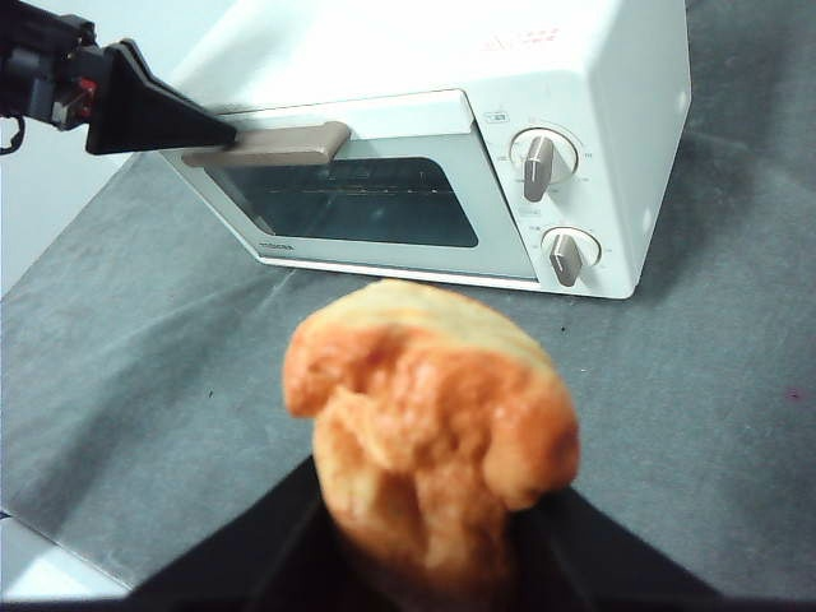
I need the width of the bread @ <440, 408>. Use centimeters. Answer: 3.9 centimeters
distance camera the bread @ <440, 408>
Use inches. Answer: 3.1 inches
